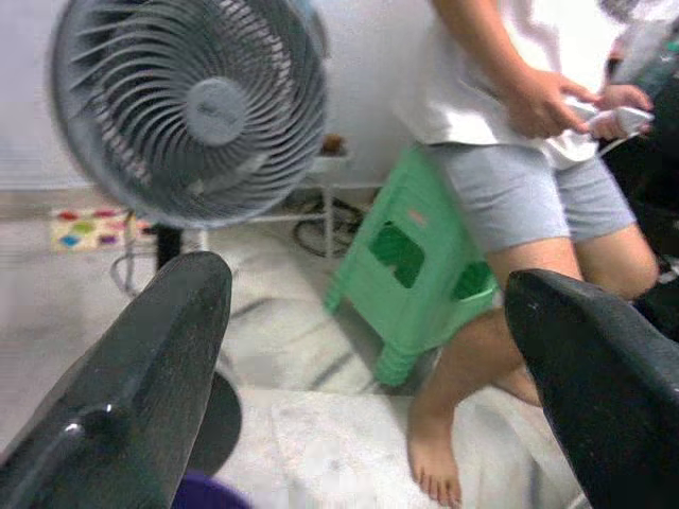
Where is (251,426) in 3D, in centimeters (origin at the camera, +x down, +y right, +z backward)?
(35.1, -18.4, -88.5)

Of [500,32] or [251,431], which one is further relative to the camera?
[251,431]

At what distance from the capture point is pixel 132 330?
0.066 metres

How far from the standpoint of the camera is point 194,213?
18.09 inches

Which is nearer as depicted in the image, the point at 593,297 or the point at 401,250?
the point at 593,297

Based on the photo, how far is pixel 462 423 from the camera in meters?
1.063

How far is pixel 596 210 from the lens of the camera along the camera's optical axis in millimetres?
819

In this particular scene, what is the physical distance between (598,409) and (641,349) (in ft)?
0.042

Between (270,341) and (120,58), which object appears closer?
(120,58)

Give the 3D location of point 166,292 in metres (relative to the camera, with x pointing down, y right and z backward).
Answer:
(0.007, -0.031, -0.077)

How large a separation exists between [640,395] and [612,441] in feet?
0.036

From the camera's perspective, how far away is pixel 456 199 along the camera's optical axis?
784 millimetres

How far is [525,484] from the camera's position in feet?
3.214

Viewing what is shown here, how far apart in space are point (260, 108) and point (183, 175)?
0.104 metres

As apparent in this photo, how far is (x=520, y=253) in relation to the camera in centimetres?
71.1

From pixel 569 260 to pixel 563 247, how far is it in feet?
0.078

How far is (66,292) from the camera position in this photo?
1.001 metres

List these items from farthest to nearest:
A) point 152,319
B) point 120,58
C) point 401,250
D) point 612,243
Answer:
point 401,250
point 612,243
point 120,58
point 152,319

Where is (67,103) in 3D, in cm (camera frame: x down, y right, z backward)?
(-12.6, -22.7, -35.6)

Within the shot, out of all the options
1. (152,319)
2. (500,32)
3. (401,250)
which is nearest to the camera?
(152,319)

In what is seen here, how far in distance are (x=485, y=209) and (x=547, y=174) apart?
135 millimetres

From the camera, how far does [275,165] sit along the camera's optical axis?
478mm

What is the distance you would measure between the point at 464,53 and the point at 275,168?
43.7 centimetres
